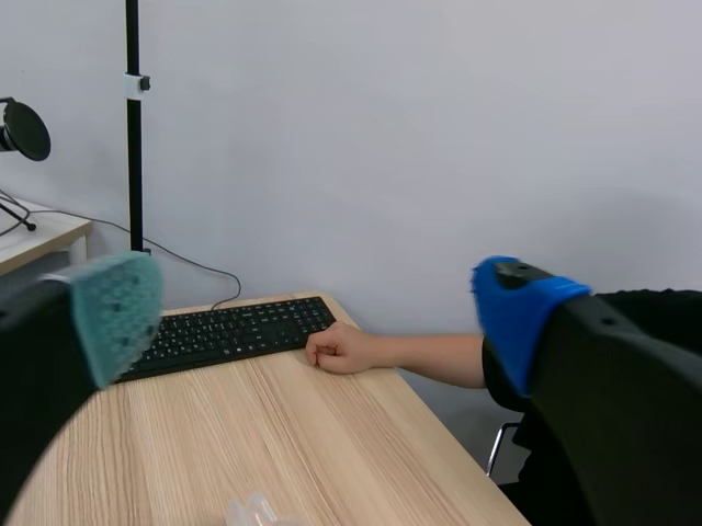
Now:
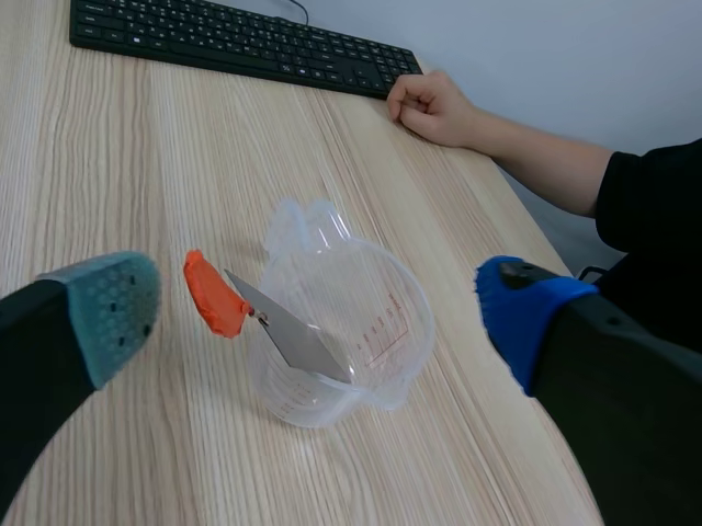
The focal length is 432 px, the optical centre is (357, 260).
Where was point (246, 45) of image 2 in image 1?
[194, 343]
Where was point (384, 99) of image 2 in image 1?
[303, 348]
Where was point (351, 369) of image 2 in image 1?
out of view
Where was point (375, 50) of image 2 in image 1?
[292, 308]
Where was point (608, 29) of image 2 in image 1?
[451, 253]
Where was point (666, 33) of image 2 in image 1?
[488, 250]
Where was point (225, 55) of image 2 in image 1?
[180, 358]
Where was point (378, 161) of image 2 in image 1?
[306, 408]
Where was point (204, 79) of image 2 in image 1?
[167, 383]
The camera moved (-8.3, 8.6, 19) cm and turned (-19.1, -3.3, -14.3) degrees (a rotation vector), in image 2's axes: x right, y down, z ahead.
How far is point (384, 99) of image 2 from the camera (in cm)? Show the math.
Match in image 1: (303, 348)
Lens distortion: small
Corrected for the turn = (303, 348) rotated by (19.1, 3.3, 14.3) degrees = (327, 191)
Shift in y = 191 - 99 = 92 px
Pixels from centre = 191 - 260 = -69 px
Depth = (focal length * move down - pixels from centre * move ahead) / shift = (432 * 8.6 - (-69) * 19) / 92 = (3715.2 - (-1311)) / 92 = 5026.2 / 92 = 54.6 cm
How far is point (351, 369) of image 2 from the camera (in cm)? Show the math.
Match in image 1: out of view, so can't triangulate
Depth by eye: about 28.9 cm
